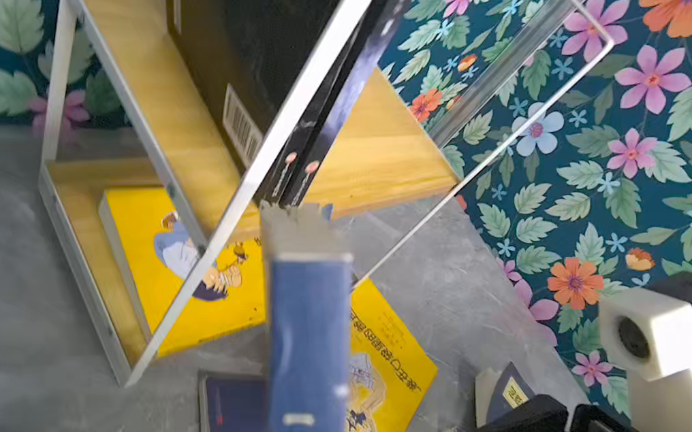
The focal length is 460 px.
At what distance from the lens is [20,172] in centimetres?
41.1

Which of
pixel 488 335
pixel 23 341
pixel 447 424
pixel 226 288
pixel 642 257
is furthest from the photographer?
pixel 642 257

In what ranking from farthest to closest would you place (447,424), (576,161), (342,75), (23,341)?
(576,161), (447,424), (23,341), (342,75)

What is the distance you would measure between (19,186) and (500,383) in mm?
588

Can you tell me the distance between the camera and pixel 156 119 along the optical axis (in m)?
0.259

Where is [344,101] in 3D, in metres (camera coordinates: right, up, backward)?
(-0.003, 0.049, -0.220)

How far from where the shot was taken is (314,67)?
164 mm

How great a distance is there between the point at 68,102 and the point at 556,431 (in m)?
0.521

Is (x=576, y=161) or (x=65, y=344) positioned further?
(x=576, y=161)

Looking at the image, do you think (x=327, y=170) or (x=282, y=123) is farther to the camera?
(x=327, y=170)

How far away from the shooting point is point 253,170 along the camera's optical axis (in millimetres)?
195

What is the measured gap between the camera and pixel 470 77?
35.68 inches

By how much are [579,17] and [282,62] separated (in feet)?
2.584

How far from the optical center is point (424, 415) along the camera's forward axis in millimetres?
547

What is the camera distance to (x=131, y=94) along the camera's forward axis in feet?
0.847

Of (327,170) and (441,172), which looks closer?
(327,170)

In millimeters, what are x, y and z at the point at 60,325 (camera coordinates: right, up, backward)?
(-240, -86, -354)

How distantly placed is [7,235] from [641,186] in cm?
86.8

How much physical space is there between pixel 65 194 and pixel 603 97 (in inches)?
31.85

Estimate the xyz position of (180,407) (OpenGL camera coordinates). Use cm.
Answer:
(-14.5, -15.6, -37.3)

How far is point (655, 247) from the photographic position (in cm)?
77.8

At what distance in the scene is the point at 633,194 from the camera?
31.22 inches

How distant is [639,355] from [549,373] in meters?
0.607
